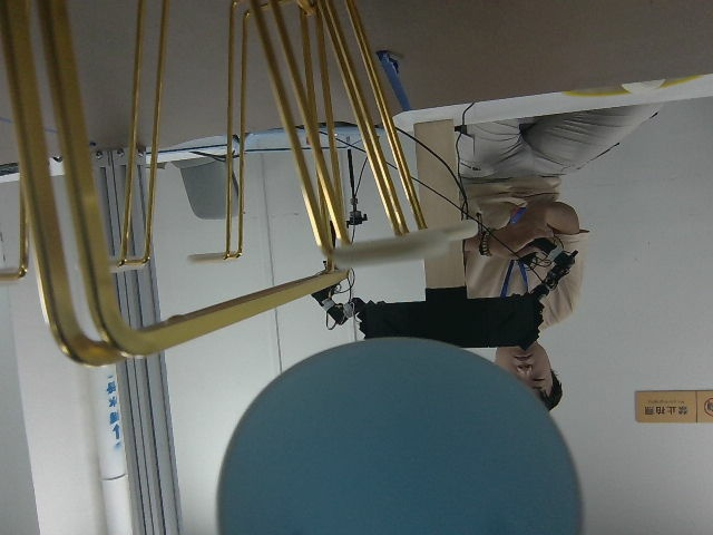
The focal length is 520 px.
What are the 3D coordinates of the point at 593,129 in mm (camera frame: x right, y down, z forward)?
(662, -391, 1444)

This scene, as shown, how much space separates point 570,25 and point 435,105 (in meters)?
0.226

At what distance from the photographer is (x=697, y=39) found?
1.504 feet

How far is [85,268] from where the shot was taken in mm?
110

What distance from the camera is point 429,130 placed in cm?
121.6

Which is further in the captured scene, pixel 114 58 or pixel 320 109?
pixel 320 109

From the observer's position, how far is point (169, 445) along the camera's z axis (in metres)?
0.743

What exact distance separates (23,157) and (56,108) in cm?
1.4

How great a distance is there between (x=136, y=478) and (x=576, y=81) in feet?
2.516

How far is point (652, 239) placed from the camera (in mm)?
2295

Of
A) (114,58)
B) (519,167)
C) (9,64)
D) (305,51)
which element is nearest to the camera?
(9,64)

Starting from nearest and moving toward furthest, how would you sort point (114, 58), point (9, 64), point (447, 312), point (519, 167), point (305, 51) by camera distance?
point (9, 64)
point (305, 51)
point (114, 58)
point (447, 312)
point (519, 167)

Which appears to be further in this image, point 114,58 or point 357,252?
point 114,58

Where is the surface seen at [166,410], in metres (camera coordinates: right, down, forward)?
(-0.272, 0.202, 0.740)

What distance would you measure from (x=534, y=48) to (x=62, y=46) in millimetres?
422

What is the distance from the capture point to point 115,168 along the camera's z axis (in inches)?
27.49

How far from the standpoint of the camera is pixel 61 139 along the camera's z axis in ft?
0.366

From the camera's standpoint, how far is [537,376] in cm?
155.7

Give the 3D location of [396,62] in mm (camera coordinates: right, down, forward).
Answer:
(34, -175, 438)

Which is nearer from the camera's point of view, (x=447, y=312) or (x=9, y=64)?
(x=9, y=64)

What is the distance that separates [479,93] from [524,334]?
776 millimetres

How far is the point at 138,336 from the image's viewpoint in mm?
116

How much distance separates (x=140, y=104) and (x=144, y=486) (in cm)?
53.0
